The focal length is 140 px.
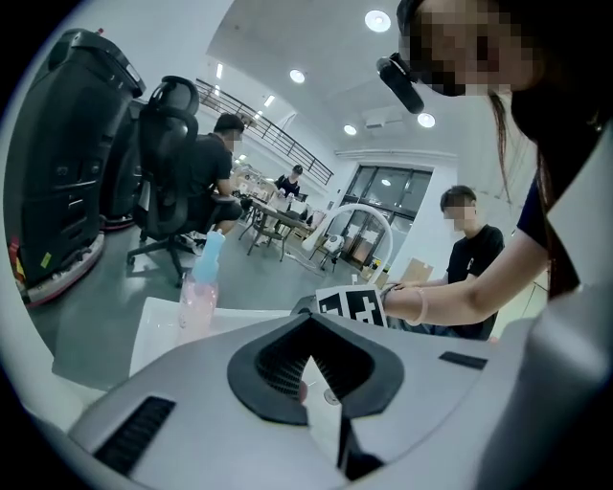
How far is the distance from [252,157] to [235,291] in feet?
18.967

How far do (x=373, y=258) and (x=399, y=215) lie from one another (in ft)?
6.069

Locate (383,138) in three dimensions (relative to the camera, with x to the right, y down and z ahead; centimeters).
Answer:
(308.9, -428.3, 472.6)

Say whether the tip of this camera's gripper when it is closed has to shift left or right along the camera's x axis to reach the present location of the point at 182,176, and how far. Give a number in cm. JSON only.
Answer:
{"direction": "left", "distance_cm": 69.3}

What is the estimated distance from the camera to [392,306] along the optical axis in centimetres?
19.7

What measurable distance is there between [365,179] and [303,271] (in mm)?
5591

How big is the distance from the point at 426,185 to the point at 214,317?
6.282 m

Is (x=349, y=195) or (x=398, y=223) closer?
(x=398, y=223)

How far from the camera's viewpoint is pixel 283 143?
5.364 m

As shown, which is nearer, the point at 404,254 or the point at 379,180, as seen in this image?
the point at 404,254

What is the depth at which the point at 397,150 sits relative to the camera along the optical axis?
14.169 feet

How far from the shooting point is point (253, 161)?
203.88 inches

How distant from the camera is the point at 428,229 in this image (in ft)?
11.404

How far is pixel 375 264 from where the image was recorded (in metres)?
4.645

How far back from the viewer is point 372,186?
18.578ft

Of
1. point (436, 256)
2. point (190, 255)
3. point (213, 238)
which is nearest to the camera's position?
point (213, 238)

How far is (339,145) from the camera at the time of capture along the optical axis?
20.875 ft

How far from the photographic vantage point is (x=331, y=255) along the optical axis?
9.399 feet

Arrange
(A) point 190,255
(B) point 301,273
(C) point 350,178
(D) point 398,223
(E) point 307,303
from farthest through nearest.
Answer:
(C) point 350,178 > (D) point 398,223 > (B) point 301,273 > (A) point 190,255 > (E) point 307,303

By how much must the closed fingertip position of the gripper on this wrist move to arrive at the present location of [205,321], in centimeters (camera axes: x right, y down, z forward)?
(-12.4, 3.6, 2.3)

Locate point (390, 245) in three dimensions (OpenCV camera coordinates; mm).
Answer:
(220, 6, 355)

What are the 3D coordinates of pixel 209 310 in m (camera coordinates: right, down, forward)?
(-0.112, 0.077, 0.137)

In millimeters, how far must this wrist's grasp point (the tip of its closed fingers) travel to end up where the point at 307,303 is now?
167

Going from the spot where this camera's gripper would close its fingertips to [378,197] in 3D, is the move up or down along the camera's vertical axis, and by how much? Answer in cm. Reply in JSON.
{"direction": "up", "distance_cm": 189.8}

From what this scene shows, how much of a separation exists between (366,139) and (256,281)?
6937mm

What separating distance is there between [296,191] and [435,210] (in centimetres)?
410.0
